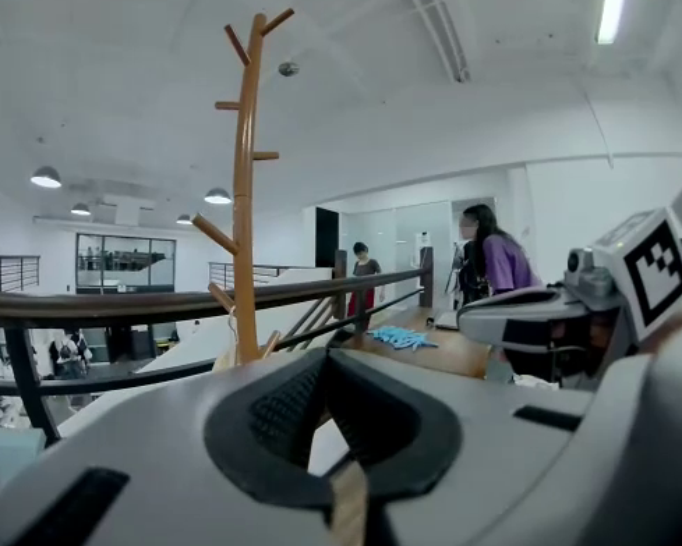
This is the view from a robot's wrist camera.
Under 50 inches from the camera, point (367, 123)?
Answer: No.
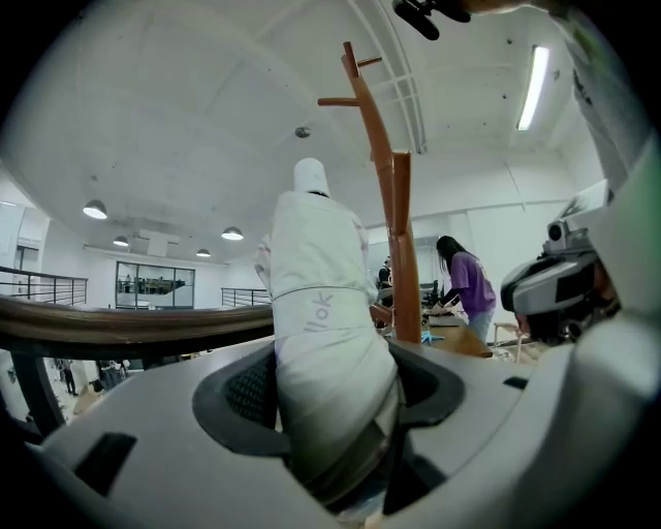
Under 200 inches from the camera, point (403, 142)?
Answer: Yes.
